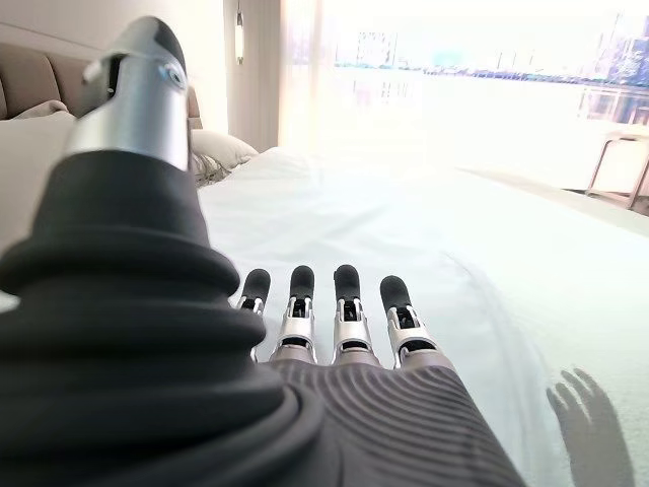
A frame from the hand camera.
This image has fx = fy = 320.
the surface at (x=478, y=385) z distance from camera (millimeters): 309
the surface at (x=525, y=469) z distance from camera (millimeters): 262
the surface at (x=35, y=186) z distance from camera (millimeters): 636
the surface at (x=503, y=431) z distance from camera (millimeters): 284
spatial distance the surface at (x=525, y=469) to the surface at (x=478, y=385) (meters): 0.066
